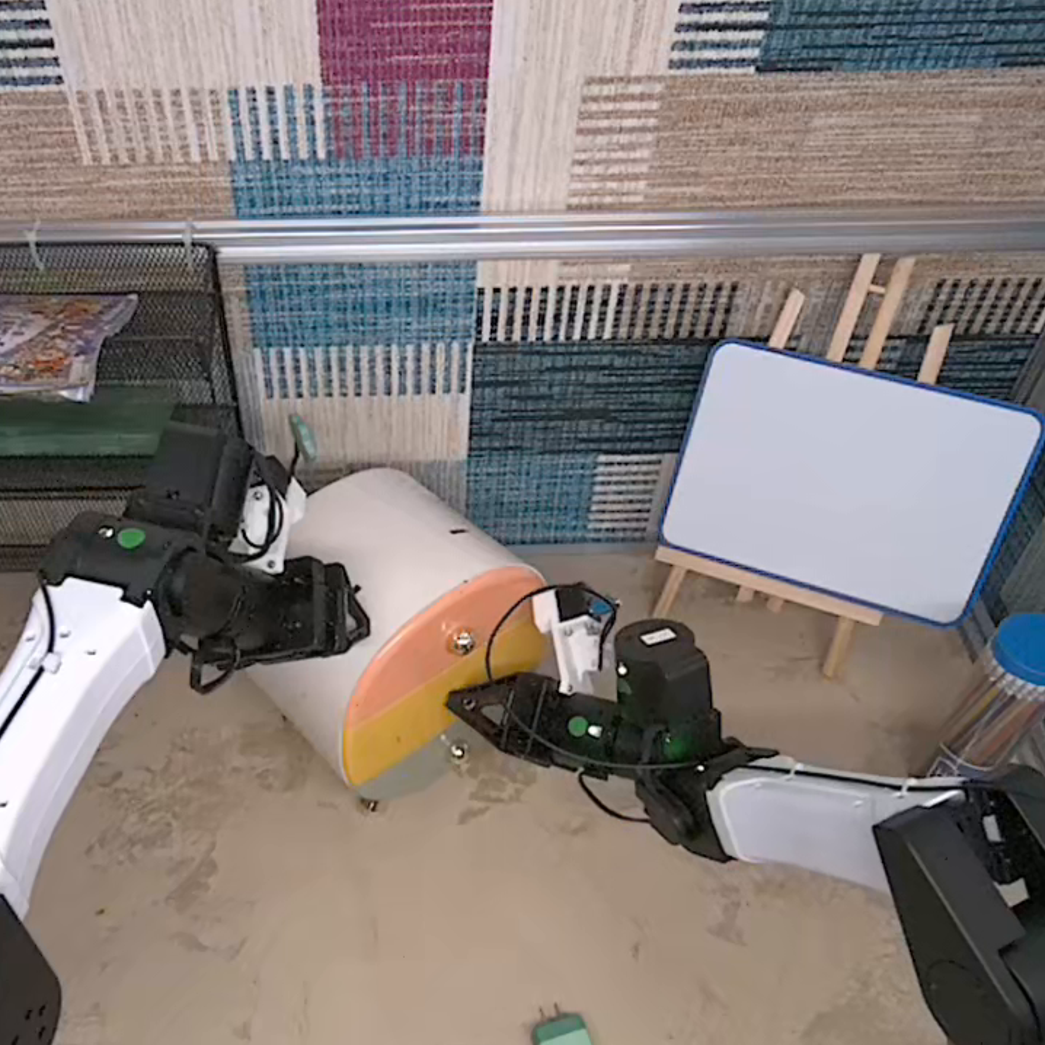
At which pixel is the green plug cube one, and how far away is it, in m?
(562, 1044), 0.872 m
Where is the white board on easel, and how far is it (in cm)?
(873, 491), 99.4 cm
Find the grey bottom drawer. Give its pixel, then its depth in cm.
(422, 766), 93.4 cm
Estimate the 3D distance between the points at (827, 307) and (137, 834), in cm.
81.3
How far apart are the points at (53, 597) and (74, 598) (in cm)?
1.2
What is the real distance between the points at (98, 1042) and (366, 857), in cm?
27.3
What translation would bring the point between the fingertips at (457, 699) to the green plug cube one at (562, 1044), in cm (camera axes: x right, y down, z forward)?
7.9, 27.0, -6.5
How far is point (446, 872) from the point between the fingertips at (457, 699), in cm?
16.6
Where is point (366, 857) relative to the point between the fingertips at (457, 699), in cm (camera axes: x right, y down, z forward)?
-7.9, 14.6, 6.4
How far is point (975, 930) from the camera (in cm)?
52.1
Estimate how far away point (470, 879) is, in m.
0.989
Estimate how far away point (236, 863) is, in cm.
99.9
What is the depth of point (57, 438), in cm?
96.4
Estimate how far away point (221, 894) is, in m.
0.985
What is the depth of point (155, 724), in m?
1.085
